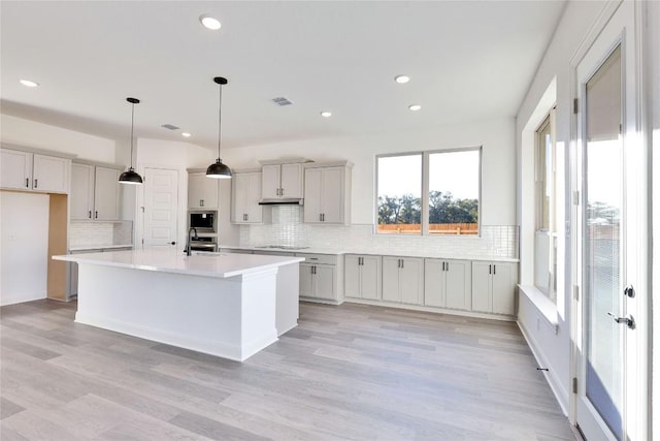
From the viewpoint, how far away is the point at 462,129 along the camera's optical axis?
5055 millimetres

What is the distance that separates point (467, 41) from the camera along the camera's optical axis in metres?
2.77

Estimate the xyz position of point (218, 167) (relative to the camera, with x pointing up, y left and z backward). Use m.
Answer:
(0.62, 1.32, -3.75)

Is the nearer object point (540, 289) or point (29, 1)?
point (29, 1)

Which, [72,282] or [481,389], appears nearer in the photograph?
[481,389]

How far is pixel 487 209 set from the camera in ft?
16.0

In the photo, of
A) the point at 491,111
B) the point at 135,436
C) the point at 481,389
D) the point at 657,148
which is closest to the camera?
the point at 657,148

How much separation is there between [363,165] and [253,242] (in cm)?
278

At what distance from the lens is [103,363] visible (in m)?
2.98

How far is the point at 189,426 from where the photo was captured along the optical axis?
2.08 meters

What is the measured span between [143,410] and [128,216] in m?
4.80

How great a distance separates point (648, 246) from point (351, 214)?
459 cm

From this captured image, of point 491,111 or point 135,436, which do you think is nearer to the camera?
point 135,436

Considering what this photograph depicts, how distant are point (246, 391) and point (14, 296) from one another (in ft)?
16.7

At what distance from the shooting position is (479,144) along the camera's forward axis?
4.95 meters

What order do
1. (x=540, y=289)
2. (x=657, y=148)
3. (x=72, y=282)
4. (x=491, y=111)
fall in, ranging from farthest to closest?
(x=72, y=282), (x=491, y=111), (x=540, y=289), (x=657, y=148)

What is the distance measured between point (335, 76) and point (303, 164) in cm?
245

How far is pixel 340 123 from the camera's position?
5.11m

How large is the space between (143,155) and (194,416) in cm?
533

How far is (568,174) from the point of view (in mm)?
2207

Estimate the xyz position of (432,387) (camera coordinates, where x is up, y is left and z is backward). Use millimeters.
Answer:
(-1371, -842, -2596)

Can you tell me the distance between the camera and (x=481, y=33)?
2.64 metres

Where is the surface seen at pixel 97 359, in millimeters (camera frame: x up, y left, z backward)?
(-1340, 2238, -3045)
